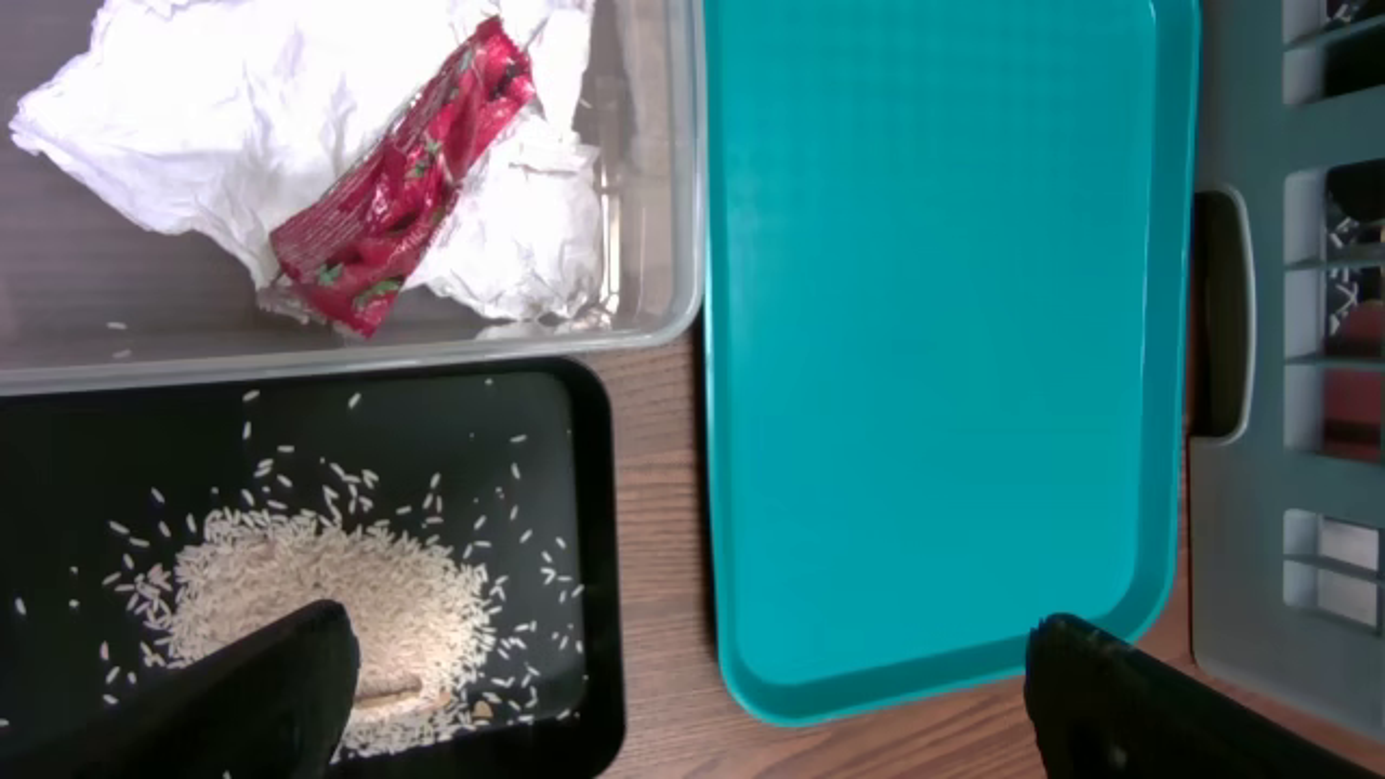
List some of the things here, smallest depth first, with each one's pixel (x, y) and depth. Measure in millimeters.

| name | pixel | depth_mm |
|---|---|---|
| red candy wrapper | [349, 254] | 237 |
| crumpled white tissue | [221, 120] | 256 |
| clear plastic container | [89, 297] | 258 |
| crumpled white tissue | [520, 241] | 295 |
| white rice pile | [418, 617] | 309 |
| black tray | [522, 451] | 318 |
| teal plastic tray | [948, 241] | 378 |
| gray plastic basket | [1286, 529] | 399 |

